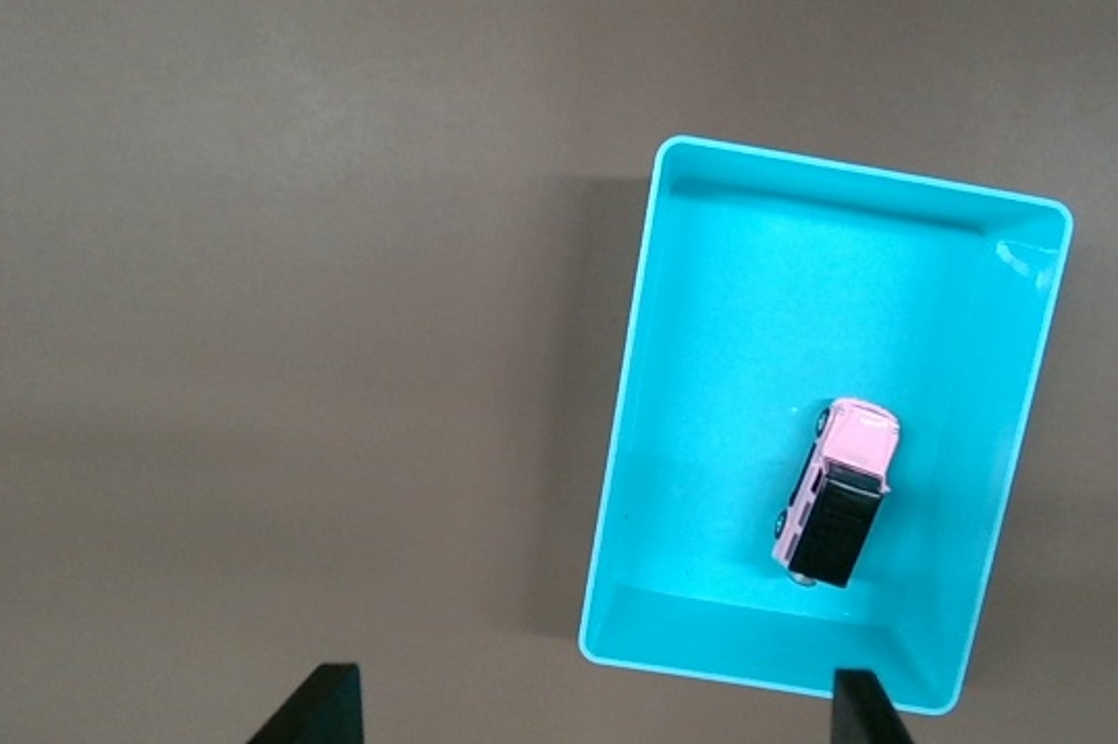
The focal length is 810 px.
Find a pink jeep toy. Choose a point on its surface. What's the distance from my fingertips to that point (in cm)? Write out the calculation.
Where the fingertips would meet: at (604, 686), depth ≈ 16.4 cm
Pink jeep toy: at (821, 530), depth ≈ 53.2 cm
Ahead = object depth - fingertip depth = 53.2 - 16.4 = 36.8 cm
Right of the fingertips ≈ 11.9 cm
Down from the fingertips ≈ 3.1 cm
Total distance = √(ahead² + right² + down²) = √(36.8² + 11.9² + 3.1²) = 38.8 cm
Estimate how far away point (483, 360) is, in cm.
57.0
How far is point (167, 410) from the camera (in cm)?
57.7
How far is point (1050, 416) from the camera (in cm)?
57.5
